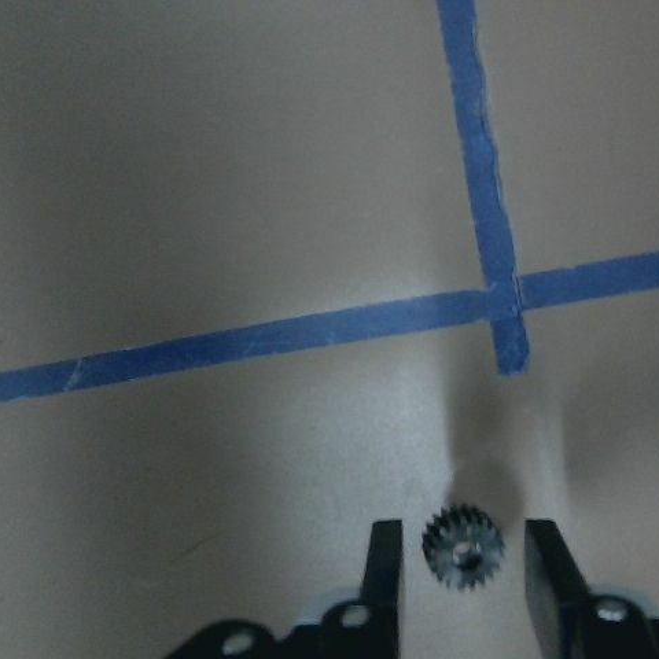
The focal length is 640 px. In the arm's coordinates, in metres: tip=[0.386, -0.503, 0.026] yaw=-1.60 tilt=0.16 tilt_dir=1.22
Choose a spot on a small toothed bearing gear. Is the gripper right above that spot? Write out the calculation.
Small toothed bearing gear: at (461, 553)
Spot straight below the gripper: (472, 516)
Offset right in the image ≈ -0.004 m
Offset up in the image ≈ -0.011 m
Image right, in the arm's axes = (cos(yaw), sin(yaw)) = (cos(-1.60), sin(-1.60)) = (-0.029, -1.000)
Image up, in the arm's axes = (-sin(yaw), cos(yaw)) = (1.000, -0.029)
Move = offset right * image right + offset up * image up = -0.004 * (-0.029, -1.000) + (-0.011) * (1.000, -0.029) = (-0.011, 0.004) m
New position = tip + move = (0.386, -0.503) + (-0.011, 0.004) = (0.375, -0.499) m
Length of the move = sqrt((-0.011)^2 + 0.004^2) = 0.012 m
Lined up (within 0.02 m)? 0.012 < 0.02, so yes
